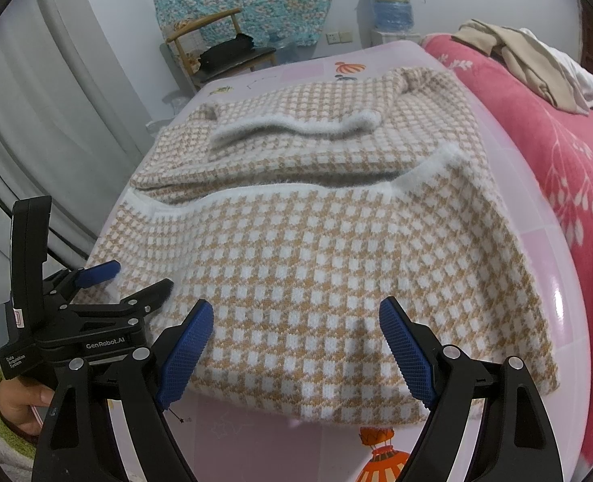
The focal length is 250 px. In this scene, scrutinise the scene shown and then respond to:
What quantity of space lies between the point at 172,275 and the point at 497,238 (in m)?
0.25

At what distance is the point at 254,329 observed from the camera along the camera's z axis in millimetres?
150

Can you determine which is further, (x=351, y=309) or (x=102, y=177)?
(x=102, y=177)

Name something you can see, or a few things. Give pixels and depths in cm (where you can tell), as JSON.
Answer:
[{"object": "red floral blanket", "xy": [544, 143]}, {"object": "pink printed bedsheet", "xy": [250, 429], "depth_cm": 13.7}]

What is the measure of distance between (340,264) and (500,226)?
0.12 metres

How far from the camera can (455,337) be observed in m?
0.13

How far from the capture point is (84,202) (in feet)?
3.35

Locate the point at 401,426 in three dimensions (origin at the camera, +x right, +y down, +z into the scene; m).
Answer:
(0.062, 0.109, 0.107)

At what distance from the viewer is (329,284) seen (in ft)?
0.52

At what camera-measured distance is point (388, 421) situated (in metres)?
0.11

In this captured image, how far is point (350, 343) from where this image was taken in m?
0.14

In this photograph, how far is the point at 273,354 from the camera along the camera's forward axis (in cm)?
14.1

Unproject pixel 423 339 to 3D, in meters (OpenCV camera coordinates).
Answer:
(0.047, 0.037, 0.080)

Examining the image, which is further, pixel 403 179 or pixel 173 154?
pixel 173 154

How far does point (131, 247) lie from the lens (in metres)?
0.23

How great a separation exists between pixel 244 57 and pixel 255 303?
1248 mm

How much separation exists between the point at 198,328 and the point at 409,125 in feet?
0.82

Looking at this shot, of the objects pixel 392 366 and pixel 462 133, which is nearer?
pixel 392 366
